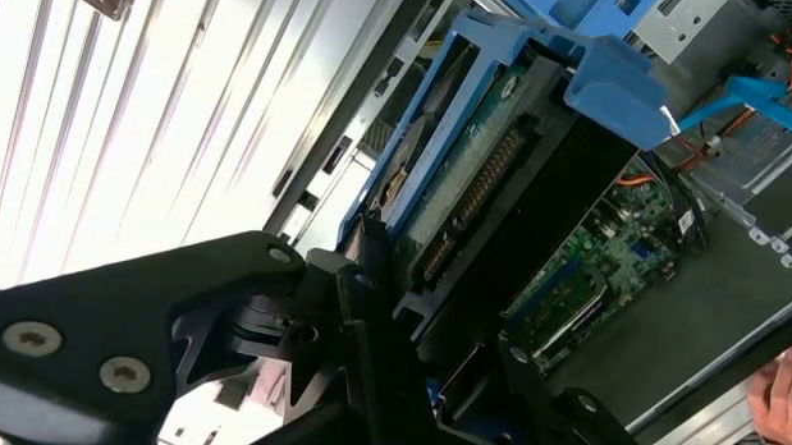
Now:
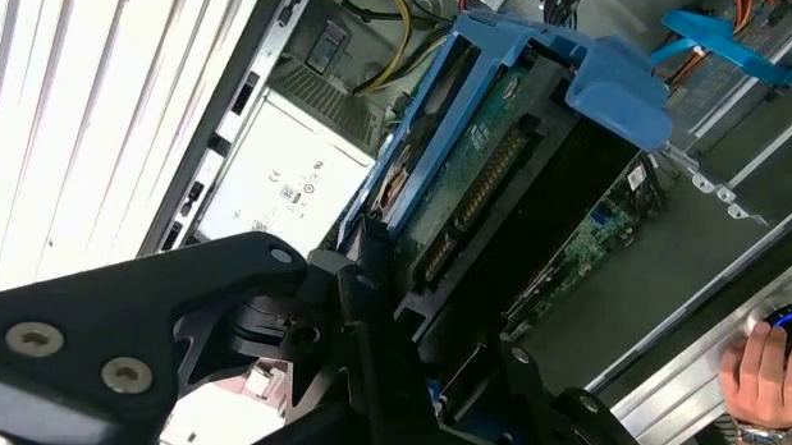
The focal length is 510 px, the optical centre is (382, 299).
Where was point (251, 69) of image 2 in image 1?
[345, 134]
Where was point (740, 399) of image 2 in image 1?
[769, 421]
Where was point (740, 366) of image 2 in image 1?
[770, 390]
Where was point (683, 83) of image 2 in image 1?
[735, 136]
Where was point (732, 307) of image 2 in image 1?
[781, 348]
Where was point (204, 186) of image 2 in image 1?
[290, 237]
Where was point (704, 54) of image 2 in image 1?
[754, 110]
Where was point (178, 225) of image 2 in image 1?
hidden
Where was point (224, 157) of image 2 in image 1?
[311, 211]
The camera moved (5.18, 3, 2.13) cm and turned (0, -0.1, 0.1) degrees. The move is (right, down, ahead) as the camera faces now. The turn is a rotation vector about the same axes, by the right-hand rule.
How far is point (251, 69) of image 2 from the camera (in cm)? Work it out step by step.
Same point in image 1: (345, 134)
Lens distortion: small
Corrected for the turn = (345, 134) rotated by (0, 0.1, -0.1) degrees = (346, 134)
Parallax in x = 346 − 251 = 95 px
Pixels from centre = 346 − 382 = -36 px
Depth = (focal length × move right − pixels from centre × move ahead) ÷ parallax = (510 × 5.18 − (-36) × 2.13) ÷ 95 = (2641.8 − (-76.68)) ÷ 95 = 2718.48 ÷ 95 = 28.6 cm
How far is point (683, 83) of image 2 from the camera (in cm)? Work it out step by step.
Same point in image 1: (735, 136)
Lens distortion: small
Corrected for the turn = (735, 136) rotated by (0, 0.1, -0.1) degrees = (736, 135)
Parallax in x = 736 − 683 = 53 px
Pixels from centre = 736 − 382 = 354 px
Depth = (focal length × move right − pixels from centre × move ahead) ÷ parallax = (510 × 5.18 − 354 × 2.13) ÷ 53 = (2641.8 − 754.02) ÷ 53 = 1887.78 ÷ 53 = 35.6 cm
